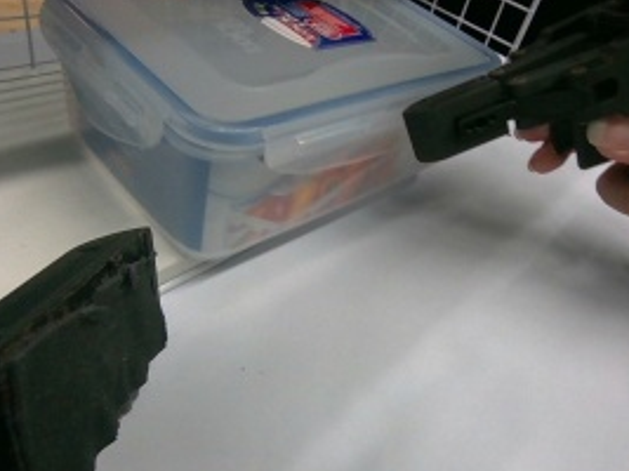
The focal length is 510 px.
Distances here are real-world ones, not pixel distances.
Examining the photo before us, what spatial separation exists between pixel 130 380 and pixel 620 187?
0.801ft

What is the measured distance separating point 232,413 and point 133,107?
0.116 m

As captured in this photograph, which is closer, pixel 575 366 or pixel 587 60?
pixel 587 60

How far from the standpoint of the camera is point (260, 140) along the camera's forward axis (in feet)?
0.581

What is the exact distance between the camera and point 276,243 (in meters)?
0.246

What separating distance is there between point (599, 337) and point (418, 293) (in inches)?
3.78

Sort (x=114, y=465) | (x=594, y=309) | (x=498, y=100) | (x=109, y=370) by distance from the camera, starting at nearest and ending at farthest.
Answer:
(x=109, y=370) < (x=114, y=465) < (x=498, y=100) < (x=594, y=309)

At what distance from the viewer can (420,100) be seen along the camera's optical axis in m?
0.211

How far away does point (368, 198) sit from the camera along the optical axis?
11.37 inches

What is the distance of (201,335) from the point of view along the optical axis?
20.0cm

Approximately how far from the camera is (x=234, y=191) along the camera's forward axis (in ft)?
0.633

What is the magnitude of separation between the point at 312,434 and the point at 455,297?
103 mm

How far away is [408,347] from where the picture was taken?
0.216 meters

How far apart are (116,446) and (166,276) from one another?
0.069 meters

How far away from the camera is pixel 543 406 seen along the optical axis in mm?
207

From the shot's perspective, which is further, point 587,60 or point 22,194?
point 22,194

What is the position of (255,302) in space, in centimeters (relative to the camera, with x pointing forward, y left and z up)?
(21.7, 2.4, -2.8)

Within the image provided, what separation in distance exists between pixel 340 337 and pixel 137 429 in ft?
0.272

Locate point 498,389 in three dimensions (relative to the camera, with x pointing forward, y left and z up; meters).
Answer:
(0.209, -0.078, -0.065)

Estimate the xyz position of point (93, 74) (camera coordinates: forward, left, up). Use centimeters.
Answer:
(20.6, 8.6, 6.3)

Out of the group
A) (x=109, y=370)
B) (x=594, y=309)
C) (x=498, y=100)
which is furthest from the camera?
(x=594, y=309)

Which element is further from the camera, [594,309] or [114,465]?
[594,309]

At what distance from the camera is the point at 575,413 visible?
0.208 m
